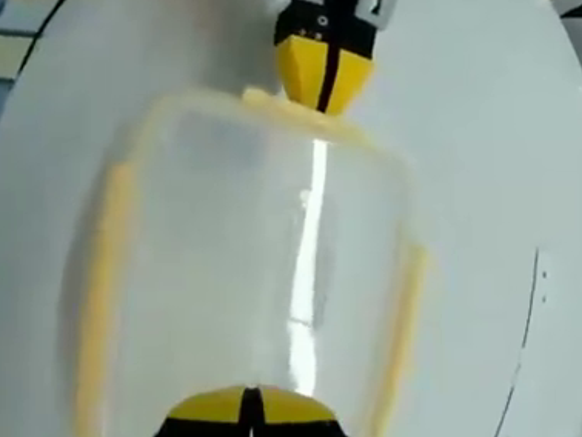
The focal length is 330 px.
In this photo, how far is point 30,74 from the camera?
0.159 m

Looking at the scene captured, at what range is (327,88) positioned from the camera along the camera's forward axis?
0.157 m

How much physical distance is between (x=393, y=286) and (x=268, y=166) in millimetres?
130

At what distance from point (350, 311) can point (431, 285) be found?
0.281ft

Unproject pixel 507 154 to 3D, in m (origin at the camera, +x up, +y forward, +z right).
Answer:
(0.084, 0.332, 0.270)

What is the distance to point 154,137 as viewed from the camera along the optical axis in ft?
0.620

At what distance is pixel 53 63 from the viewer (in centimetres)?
16.7

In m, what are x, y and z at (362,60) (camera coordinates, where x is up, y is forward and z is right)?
(0.084, 0.156, 0.040)

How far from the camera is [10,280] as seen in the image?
14.3 centimetres

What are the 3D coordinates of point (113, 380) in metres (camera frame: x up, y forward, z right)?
(-0.100, 0.159, -0.108)

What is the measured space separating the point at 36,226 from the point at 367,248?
0.227 m

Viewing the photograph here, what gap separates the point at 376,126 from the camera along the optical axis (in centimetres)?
25.3

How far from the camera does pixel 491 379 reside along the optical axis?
283mm

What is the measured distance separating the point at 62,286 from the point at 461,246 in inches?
12.62

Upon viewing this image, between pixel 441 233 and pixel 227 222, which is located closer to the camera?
pixel 227 222

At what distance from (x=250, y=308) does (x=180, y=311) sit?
0.044 m

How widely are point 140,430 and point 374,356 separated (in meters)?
0.177

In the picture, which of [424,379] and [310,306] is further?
[424,379]

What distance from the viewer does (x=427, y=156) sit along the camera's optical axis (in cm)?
27.1

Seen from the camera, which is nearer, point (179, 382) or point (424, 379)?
point (179, 382)

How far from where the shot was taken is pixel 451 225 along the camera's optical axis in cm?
27.3

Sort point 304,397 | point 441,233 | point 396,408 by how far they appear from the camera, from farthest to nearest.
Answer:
point 441,233
point 396,408
point 304,397

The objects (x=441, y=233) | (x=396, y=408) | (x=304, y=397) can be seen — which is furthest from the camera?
(x=441, y=233)
